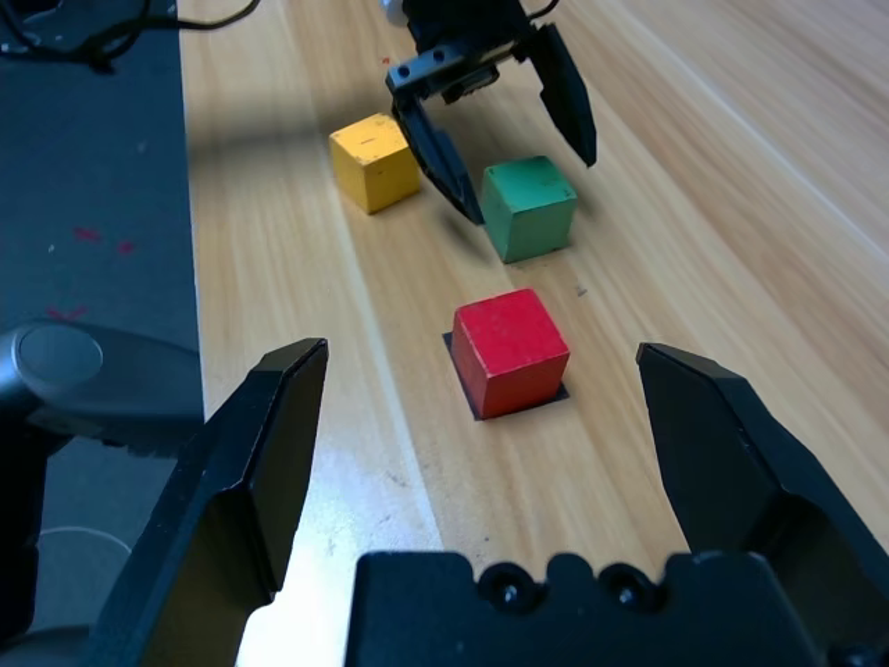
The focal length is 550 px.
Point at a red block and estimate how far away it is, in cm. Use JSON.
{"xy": [510, 353], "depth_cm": 23.7}
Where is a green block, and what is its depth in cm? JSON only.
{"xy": [529, 202], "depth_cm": 29.6}
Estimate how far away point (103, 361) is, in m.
0.43
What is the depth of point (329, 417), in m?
0.26
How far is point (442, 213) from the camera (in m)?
0.34
